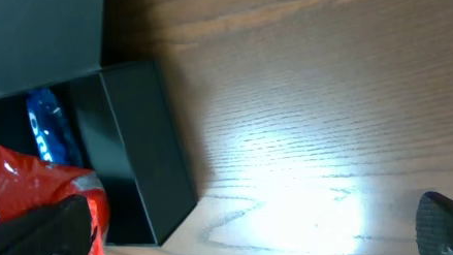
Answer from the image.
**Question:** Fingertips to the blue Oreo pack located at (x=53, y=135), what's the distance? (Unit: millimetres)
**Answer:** Close to 385 millimetres.

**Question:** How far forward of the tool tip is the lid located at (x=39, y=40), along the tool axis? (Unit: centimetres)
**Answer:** 25.6 centimetres or so.

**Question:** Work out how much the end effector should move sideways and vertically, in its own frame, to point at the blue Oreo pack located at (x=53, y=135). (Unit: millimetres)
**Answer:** The gripper should go 237 millimetres left and 138 millimetres down.

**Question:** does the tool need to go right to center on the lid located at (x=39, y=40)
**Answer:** No

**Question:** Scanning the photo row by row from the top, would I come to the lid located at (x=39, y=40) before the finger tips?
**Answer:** Yes.

